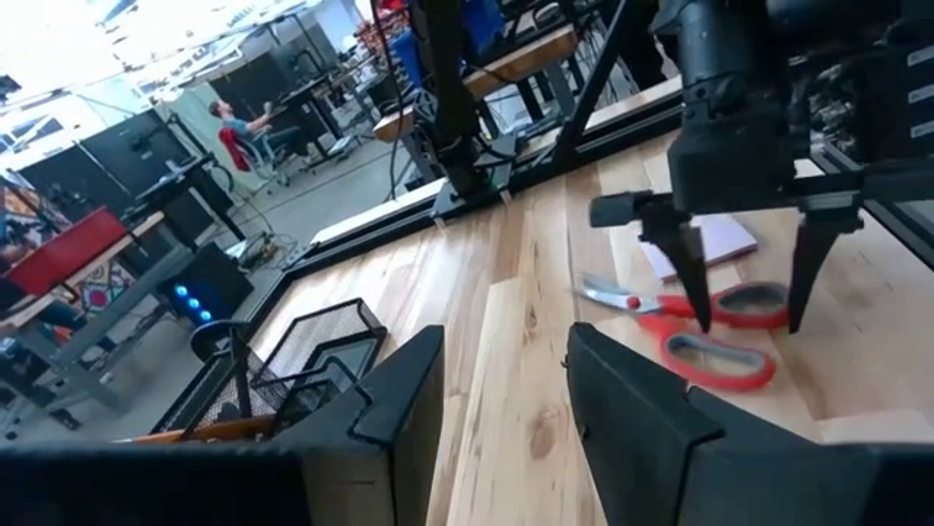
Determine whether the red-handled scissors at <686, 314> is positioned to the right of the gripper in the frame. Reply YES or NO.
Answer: YES.
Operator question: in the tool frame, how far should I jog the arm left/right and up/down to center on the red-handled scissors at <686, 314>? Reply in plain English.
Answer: To line the gripper up with the red-handled scissors at <686, 314> in its own frame, it should move 0.151 m right and 0.099 m down.
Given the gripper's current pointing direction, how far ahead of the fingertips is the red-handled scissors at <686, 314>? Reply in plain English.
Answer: Along where the gripper points, the separation between its tips and the red-handled scissors at <686, 314> is 0.224 m.
